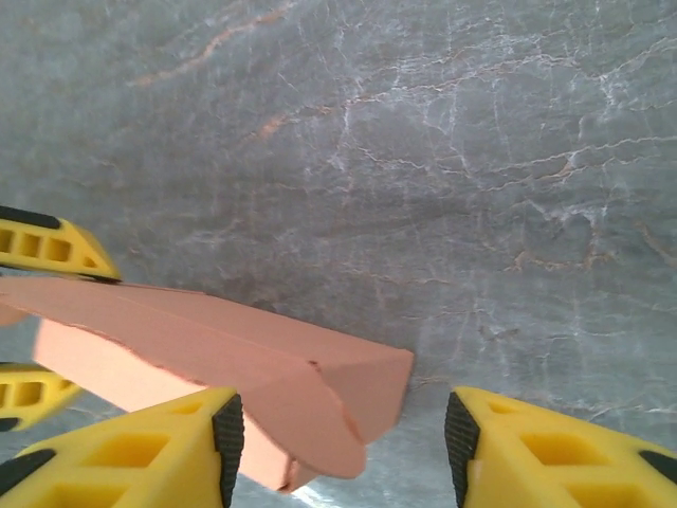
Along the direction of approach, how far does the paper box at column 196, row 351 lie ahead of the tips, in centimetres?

4.2 centimetres from the fingertips.

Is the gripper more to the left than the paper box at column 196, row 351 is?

No.

